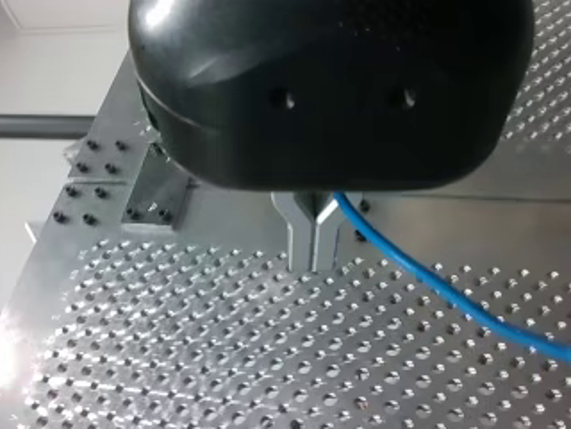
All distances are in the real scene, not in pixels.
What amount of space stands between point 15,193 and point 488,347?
4.626 ft

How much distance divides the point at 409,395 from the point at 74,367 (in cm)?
24.3

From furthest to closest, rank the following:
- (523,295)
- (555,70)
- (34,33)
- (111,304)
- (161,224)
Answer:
(34,33) > (555,70) > (161,224) > (111,304) > (523,295)

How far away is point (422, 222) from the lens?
0.437 m

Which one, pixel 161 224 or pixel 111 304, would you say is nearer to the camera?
pixel 111 304

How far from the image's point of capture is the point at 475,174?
1.508 ft

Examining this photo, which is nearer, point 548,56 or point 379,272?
point 379,272

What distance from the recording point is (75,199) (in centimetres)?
50.1

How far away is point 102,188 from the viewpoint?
50.2 cm

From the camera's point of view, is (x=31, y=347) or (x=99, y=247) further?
(x=99, y=247)

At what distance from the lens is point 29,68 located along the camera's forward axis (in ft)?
5.864

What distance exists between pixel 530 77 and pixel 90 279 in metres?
0.438

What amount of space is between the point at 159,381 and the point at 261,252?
4.97 inches

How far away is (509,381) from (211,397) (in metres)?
0.198

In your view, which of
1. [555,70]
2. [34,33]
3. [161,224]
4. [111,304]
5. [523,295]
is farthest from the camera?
[34,33]

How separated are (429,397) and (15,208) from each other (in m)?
1.357

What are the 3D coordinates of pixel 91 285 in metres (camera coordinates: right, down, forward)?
(-0.159, 0.058, 0.441)

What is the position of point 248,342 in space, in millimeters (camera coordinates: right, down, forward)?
(-27, 93, 393)

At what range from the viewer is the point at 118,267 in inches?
17.65

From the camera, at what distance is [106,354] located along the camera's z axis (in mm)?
401

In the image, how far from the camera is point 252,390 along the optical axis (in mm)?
371

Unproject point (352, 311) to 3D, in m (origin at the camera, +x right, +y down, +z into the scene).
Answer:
(0.049, 0.072, 0.398)

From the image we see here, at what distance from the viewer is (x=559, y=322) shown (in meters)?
0.375
